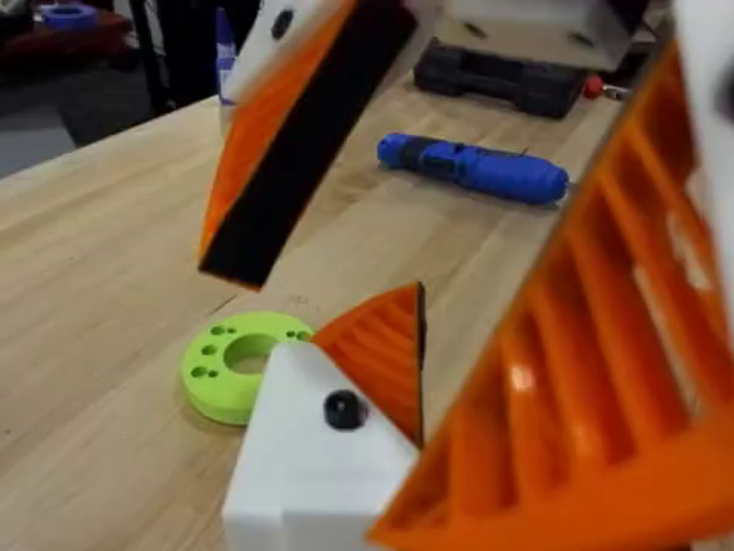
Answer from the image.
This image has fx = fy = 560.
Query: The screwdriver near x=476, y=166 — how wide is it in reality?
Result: 4.7 cm
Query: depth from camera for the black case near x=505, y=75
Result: 78.2 cm
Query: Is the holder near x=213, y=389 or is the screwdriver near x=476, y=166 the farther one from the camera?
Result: the screwdriver
